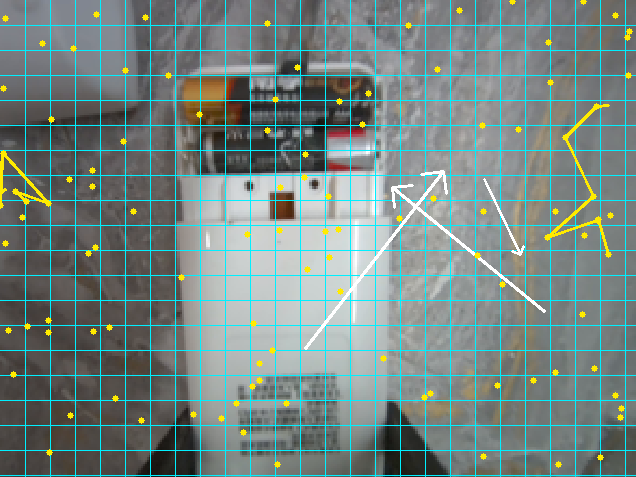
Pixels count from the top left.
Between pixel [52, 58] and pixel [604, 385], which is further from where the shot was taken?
Pixel [604, 385].
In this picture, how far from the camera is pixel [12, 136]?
Roughly 80 mm.
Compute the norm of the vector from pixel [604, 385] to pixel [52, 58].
Roughly 169 mm.
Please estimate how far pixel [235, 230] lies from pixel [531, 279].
Roughly 87 mm.
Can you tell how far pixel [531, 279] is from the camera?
Roughly 97 mm.
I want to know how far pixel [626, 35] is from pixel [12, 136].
Roughly 169 mm.
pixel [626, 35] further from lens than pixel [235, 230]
Yes.
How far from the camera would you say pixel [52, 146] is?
Roughly 81 mm.
